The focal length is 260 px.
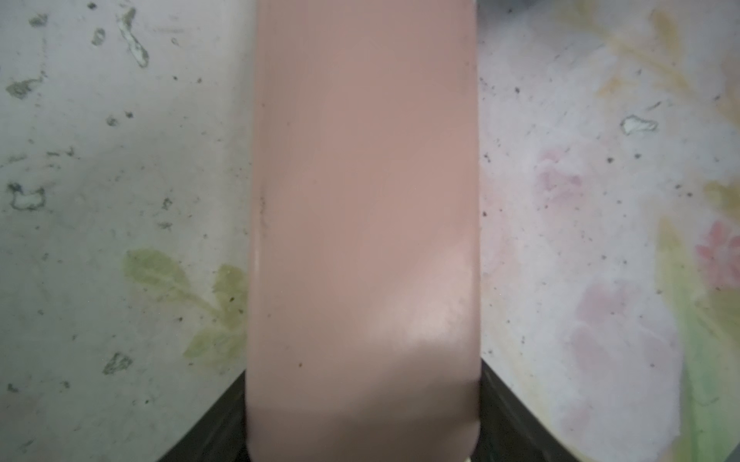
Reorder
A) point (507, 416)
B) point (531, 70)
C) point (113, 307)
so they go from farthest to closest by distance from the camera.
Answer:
point (531, 70) > point (113, 307) > point (507, 416)

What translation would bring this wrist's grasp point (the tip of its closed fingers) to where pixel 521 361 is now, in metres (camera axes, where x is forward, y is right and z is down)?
(0.014, 0.066, 0.003)

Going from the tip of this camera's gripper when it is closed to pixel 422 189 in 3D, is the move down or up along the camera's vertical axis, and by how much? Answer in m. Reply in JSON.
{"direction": "up", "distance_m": 0.061}

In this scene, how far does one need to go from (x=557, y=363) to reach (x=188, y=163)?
0.556 feet

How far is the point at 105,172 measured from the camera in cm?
9.6

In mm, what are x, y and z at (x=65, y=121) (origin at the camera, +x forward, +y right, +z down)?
(95, -111, -36)

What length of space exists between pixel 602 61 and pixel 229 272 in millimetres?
184

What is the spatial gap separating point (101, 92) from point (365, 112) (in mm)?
102

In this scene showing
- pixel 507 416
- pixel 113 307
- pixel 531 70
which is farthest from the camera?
pixel 531 70

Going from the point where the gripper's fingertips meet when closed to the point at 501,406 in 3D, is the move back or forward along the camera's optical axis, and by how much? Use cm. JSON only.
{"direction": "back", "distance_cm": 1.8}

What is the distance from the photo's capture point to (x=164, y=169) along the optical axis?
98 millimetres

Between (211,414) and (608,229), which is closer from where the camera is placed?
(211,414)

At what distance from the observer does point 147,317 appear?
9.5 cm

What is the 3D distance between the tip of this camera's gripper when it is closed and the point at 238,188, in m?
0.081

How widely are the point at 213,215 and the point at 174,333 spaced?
43mm

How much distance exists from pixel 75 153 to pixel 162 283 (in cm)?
5.5

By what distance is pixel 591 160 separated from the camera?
116 mm

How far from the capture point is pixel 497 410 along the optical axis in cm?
7.8

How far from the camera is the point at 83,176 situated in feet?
0.312

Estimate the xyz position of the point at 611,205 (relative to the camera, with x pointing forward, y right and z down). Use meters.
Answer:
(0.116, 0.111, -0.009)

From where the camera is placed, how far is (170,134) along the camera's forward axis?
0.324 ft

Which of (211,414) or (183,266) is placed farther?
(183,266)

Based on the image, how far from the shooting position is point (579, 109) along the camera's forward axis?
117 mm

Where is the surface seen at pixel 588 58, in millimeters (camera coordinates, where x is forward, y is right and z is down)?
(118, 102, -72)

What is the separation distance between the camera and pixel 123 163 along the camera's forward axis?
0.317 feet

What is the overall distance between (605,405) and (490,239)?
8.5cm

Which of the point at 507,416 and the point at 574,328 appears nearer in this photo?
the point at 507,416
